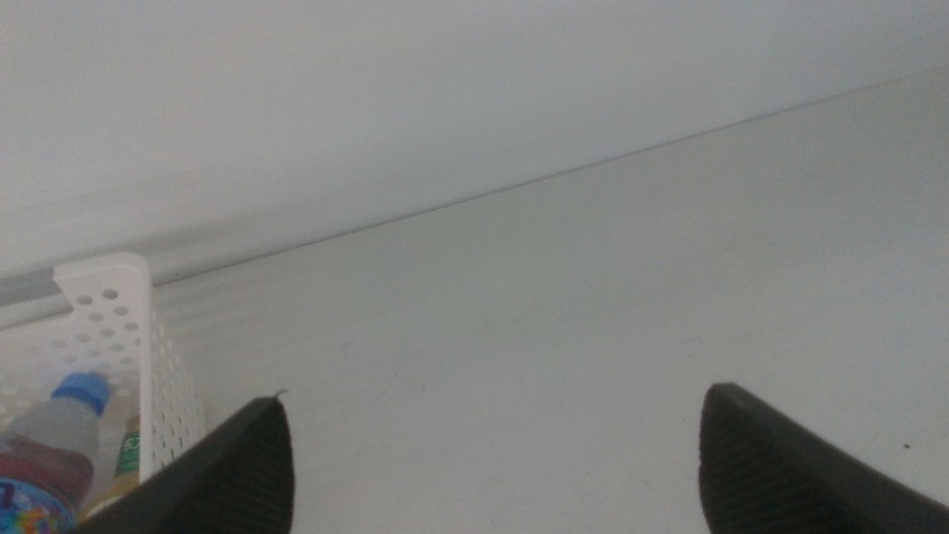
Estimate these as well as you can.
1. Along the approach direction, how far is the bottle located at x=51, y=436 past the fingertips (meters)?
~0.240 meters
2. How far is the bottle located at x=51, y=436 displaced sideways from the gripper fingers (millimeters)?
left 256 millimeters
